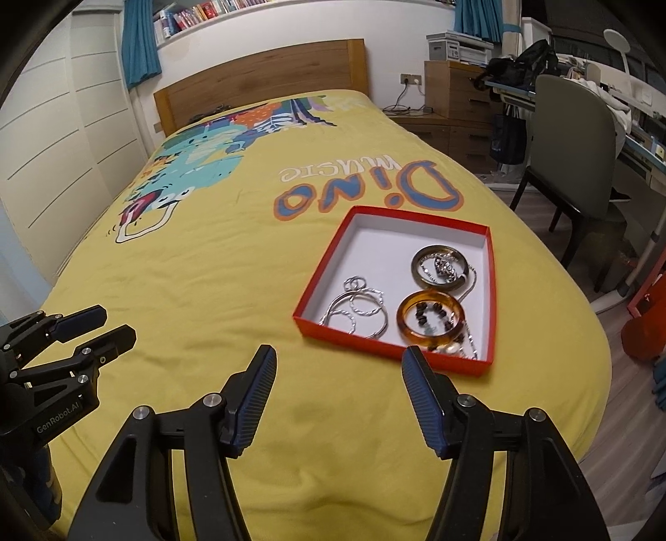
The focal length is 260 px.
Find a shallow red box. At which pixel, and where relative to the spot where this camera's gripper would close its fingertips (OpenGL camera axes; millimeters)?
(387, 346), offset (43, -20, -98)

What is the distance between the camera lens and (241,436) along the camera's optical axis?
0.064 m

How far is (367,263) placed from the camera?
342 millimetres

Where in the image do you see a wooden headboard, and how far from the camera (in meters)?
(258, 92), 1.344 meters

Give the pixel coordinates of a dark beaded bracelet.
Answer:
(431, 312)

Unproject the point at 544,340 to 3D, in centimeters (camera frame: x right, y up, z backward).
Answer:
(24.1, -6.6, -22.6)

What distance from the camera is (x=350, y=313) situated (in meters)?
0.293

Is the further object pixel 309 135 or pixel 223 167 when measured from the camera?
pixel 309 135

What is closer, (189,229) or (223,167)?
(189,229)

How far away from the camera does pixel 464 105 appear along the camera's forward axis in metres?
1.240

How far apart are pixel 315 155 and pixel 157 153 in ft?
4.098

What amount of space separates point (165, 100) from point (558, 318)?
2.323 m

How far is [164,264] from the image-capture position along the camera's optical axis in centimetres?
39.7

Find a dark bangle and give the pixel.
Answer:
(416,266)

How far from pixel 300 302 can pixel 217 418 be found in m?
0.208

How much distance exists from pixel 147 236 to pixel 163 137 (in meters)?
1.748

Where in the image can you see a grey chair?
(575, 158)

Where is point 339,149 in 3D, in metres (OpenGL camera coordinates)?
(0.001, 0.391, -0.673)

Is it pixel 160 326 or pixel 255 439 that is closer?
pixel 255 439

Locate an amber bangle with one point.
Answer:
(406, 321)

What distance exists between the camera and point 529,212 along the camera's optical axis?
122.9 centimetres

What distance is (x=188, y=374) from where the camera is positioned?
0.250m

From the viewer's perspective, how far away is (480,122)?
1309 mm
